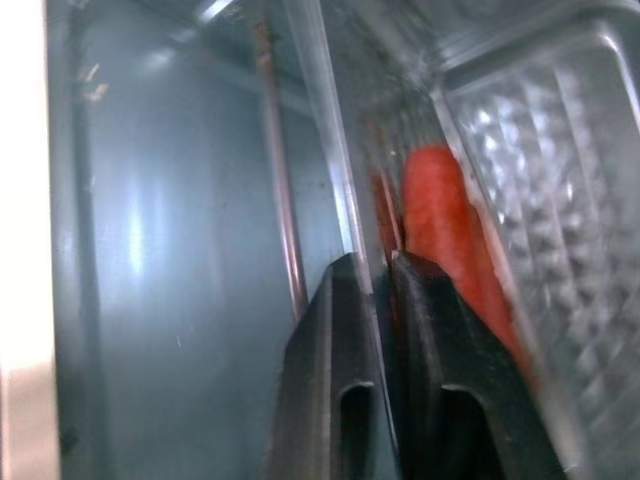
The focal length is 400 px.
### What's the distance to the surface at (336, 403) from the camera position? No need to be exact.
Close to 2 inches.

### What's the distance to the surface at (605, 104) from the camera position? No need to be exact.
Close to 7 inches.

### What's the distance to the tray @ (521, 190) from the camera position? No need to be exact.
Close to 8 inches.

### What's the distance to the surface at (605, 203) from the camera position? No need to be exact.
Close to 7 inches.

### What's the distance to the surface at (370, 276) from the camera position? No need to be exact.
Close to 3 inches.

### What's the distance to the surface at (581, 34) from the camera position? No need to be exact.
Close to 7 inches.

